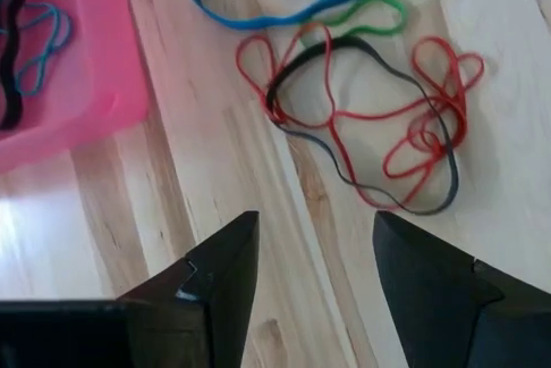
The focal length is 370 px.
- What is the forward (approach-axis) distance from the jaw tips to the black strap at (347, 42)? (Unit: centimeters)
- Roughly 16.3 centimeters
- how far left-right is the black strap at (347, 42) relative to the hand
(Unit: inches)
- 1.1 inches to the right
